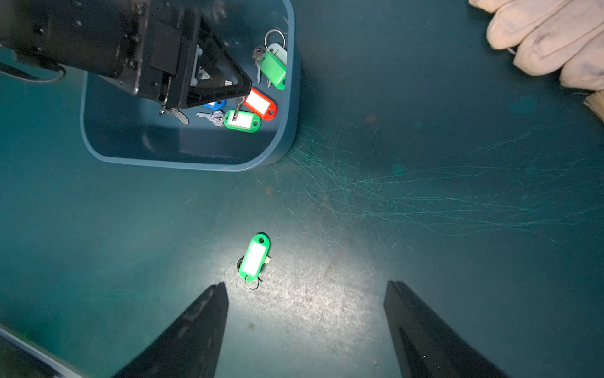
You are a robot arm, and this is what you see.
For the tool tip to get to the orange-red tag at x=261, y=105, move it 5.3 centimeters left, 5.1 centimeters up and 19.9 centimeters forward.
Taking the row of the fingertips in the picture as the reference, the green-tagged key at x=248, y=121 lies above it.
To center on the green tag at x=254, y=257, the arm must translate left.
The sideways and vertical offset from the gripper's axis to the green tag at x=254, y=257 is 5.8 centimeters left and 9.1 centimeters down.
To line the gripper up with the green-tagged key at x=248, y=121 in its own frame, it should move 6.9 centimeters left and 3.5 centimeters up.
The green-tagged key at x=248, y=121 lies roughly 20.9 centimeters from the fingertips.
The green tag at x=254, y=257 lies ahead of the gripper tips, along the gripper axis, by 11.7 centimeters.
